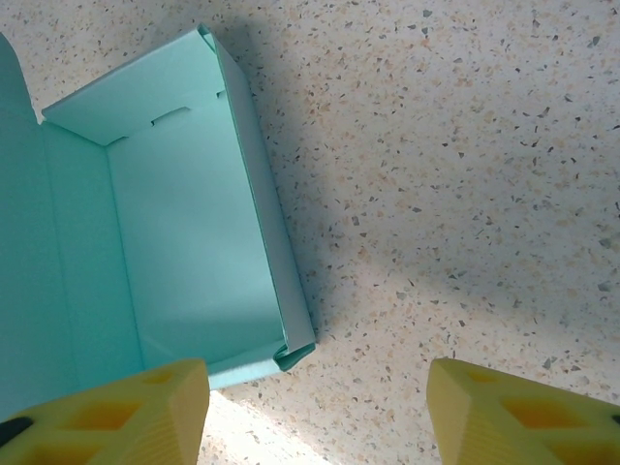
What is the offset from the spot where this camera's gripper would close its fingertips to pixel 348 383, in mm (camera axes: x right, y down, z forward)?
(15, 32, 79)

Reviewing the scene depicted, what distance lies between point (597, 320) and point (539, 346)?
0.02m

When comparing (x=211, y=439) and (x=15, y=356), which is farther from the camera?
(x=211, y=439)

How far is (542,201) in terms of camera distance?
0.514ft

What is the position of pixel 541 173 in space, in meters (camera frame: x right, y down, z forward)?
(0.096, -0.026, 0.158)

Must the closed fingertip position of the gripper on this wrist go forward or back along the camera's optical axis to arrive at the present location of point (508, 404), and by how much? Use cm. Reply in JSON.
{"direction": "back", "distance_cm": 2.3}

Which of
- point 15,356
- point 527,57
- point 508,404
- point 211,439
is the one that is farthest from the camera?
point 211,439

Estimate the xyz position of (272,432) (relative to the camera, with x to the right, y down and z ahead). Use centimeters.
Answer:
(-1.8, 9.4, 18.0)

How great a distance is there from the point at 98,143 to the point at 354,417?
208 millimetres

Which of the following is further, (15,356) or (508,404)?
(15,356)

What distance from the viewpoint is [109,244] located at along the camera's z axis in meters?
0.21

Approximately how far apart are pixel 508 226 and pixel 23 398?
20.3cm

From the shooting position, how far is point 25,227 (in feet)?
0.53

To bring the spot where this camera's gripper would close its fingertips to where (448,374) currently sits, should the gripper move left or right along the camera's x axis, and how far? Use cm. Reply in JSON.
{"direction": "right", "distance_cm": 2.8}

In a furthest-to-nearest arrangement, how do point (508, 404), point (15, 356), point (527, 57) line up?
point (527, 57)
point (15, 356)
point (508, 404)

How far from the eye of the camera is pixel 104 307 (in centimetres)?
19.3

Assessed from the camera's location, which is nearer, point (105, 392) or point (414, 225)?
point (105, 392)

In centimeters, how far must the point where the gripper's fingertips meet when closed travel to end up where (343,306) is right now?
8.5

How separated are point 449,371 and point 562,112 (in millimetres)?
135

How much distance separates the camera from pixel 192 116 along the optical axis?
8.43 inches

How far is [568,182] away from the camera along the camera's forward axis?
155 mm

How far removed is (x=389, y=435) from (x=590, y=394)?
8.0cm

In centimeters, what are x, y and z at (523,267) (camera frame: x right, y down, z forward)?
(8.8, 1.3, 15.6)

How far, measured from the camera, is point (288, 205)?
0.19 metres

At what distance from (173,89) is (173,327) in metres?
0.13

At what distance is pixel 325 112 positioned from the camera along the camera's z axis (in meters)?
0.19

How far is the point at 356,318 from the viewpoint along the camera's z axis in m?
0.17
